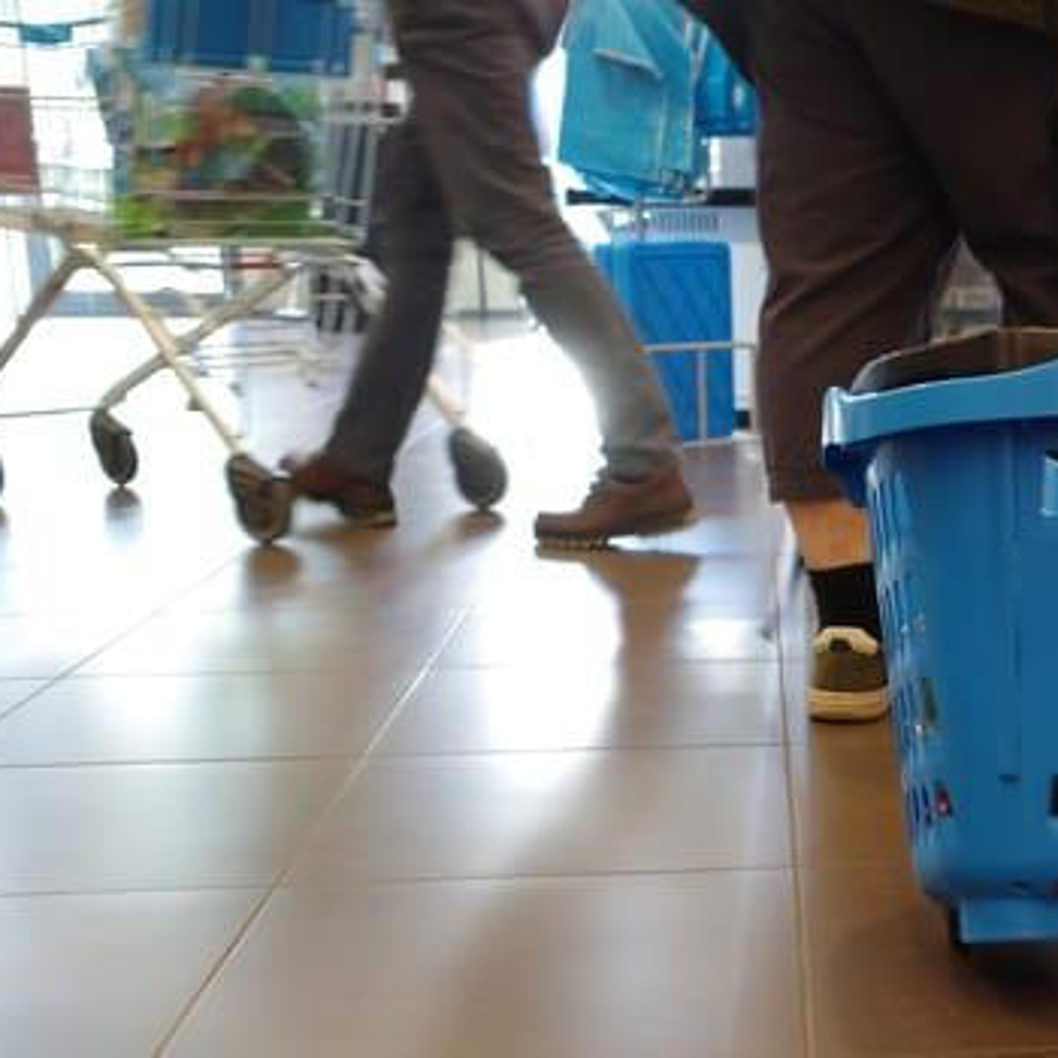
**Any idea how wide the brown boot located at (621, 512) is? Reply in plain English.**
0.11 metres wide.

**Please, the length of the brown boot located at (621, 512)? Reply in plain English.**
Roughly 0.27 metres at its longest.

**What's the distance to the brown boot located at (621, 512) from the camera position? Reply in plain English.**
That's 3.99 metres.

